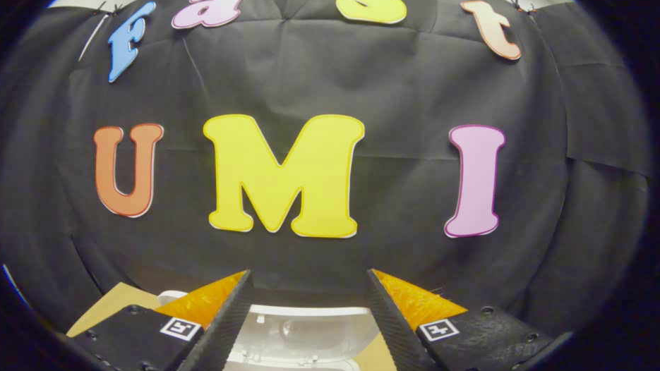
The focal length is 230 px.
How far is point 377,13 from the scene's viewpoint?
0.393 meters

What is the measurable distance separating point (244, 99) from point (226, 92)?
54 millimetres

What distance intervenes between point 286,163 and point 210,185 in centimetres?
19.0

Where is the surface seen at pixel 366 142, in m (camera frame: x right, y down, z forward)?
(0.076, -0.099, 0.454)

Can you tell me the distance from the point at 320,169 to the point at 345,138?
0.291 feet

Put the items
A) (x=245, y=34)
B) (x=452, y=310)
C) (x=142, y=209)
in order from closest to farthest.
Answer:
1. (x=452, y=310)
2. (x=245, y=34)
3. (x=142, y=209)

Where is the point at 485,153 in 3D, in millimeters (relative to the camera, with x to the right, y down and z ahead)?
(365, -81, 435)

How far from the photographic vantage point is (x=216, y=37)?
15.49 inches

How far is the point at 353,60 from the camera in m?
0.425

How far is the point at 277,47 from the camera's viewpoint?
0.413 m

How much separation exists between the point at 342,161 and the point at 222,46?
0.431 meters

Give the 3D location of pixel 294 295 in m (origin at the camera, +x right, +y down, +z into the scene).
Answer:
(-0.087, 0.321, 0.512)

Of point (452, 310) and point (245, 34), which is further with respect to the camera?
point (245, 34)

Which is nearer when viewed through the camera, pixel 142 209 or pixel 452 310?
pixel 452 310

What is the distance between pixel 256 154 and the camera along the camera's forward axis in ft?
1.485

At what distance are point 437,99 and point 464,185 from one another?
22.7 cm

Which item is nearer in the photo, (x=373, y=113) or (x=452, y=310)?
(x=452, y=310)

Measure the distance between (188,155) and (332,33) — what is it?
466 mm

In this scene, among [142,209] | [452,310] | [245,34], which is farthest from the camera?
[142,209]

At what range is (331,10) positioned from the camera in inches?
15.51

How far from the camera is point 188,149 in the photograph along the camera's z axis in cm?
44.7

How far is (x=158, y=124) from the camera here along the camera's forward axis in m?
0.426

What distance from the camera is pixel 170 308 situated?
3.03 inches
